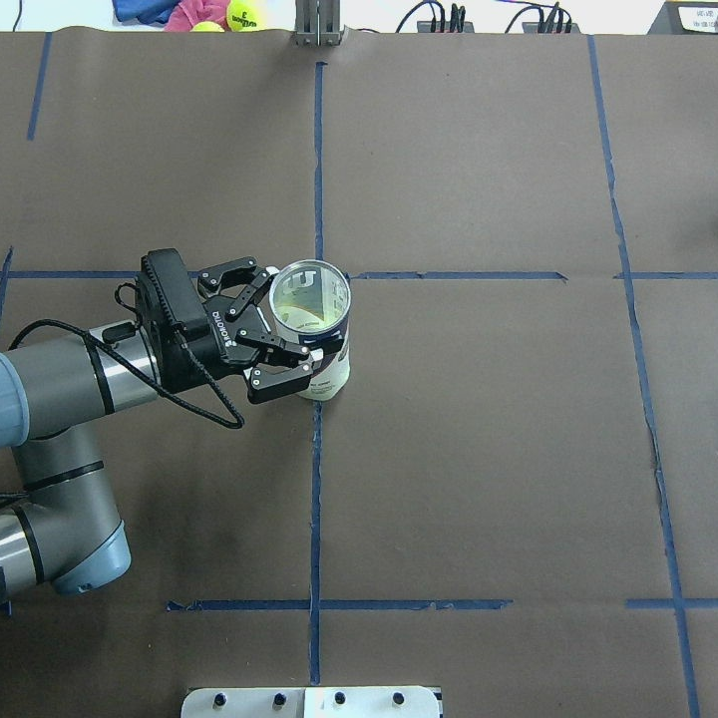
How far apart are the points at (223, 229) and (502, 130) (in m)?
0.415
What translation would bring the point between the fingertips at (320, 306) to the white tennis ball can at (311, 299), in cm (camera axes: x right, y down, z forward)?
-1.1, -1.1, 5.4
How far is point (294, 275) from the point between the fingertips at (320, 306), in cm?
4.1
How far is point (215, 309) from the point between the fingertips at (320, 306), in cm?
10.4
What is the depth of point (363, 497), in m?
0.798
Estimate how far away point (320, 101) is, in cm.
99.3
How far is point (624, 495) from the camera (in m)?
0.796
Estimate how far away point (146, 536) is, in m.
0.787
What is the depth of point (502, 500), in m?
0.796
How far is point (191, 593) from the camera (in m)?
0.759
